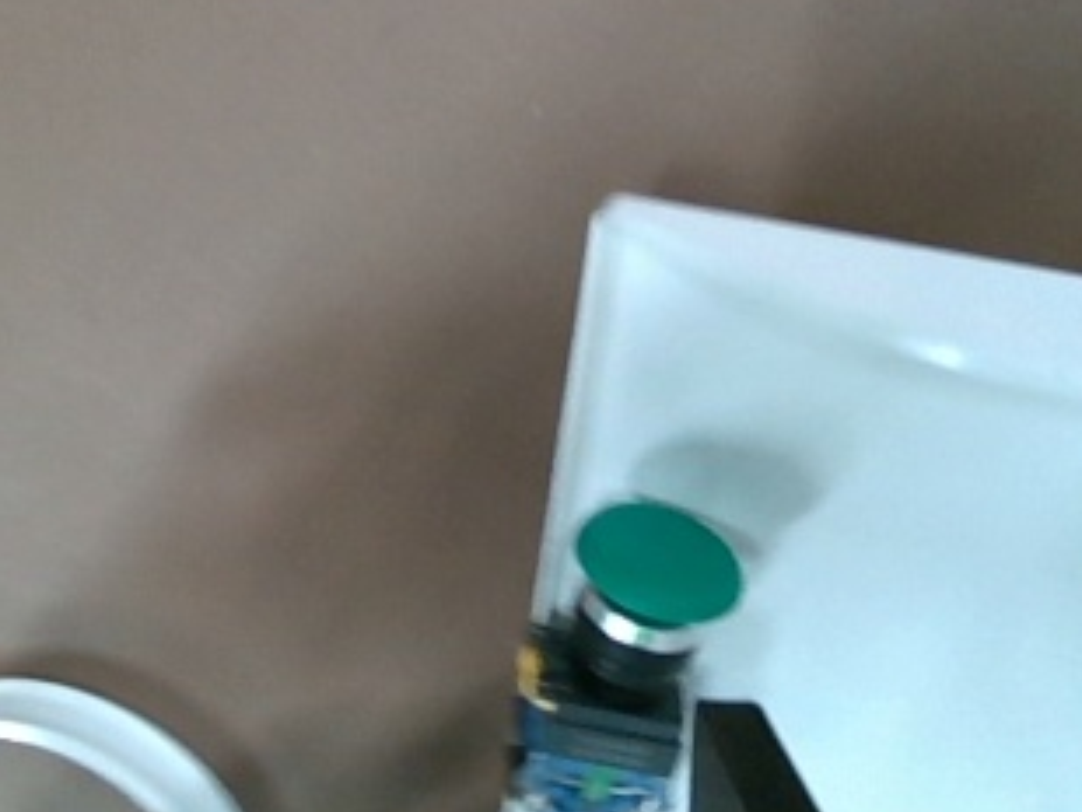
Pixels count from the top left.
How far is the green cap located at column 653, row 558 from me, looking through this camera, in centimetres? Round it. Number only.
30

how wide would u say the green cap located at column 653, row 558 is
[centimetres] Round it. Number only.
3

